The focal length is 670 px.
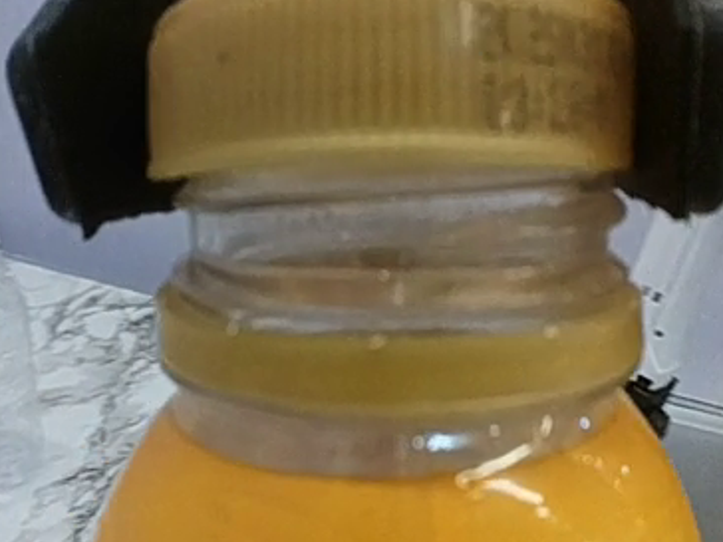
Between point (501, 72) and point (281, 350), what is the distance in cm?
2.9

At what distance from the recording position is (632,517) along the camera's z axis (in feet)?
0.193

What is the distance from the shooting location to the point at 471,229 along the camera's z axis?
0.055m

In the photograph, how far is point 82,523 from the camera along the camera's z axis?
0.430 m

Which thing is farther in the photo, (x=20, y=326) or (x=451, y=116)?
(x=20, y=326)

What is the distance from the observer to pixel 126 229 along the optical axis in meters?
0.768

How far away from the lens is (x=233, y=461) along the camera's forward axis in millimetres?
60

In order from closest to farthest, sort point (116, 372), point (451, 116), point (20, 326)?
point (451, 116), point (20, 326), point (116, 372)

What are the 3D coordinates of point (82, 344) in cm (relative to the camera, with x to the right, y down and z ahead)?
(-27.7, 7.0, 62.3)

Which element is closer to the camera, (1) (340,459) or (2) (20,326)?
(1) (340,459)

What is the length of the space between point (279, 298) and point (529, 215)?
0.022 m

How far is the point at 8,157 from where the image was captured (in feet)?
2.502

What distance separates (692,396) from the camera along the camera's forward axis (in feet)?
2.421

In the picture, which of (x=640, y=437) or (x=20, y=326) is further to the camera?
(x=20, y=326)

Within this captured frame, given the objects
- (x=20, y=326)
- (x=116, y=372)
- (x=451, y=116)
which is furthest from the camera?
(x=116, y=372)

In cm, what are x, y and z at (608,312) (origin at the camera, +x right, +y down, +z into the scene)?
(2.3, 0.4, 6.0)

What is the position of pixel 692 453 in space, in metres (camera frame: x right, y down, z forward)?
(0.357, 0.193, 0.645)

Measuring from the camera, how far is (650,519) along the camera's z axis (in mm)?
60

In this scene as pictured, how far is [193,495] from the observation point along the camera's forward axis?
60 millimetres

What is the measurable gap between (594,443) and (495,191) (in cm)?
2.7

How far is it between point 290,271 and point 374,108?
0.016m

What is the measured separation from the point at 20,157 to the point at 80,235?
127mm

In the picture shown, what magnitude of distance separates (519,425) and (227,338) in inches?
1.06
